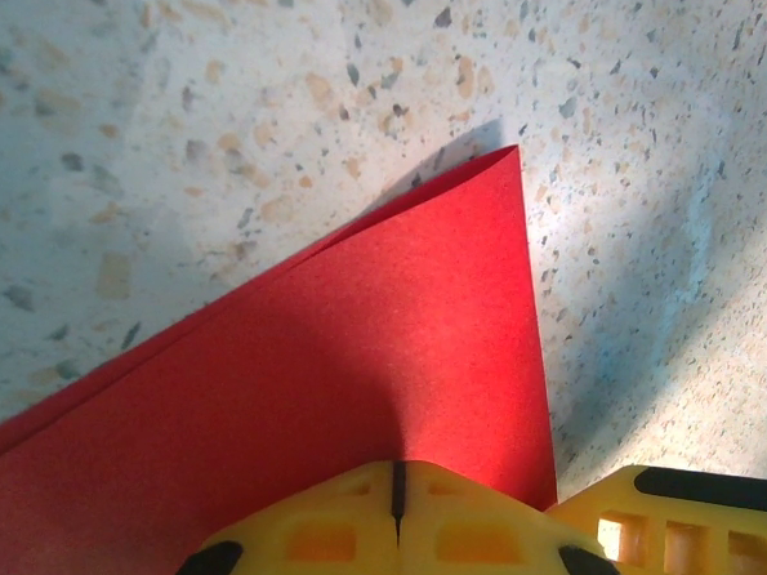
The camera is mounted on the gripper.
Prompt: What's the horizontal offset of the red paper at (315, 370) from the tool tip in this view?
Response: Left: 1.2cm.

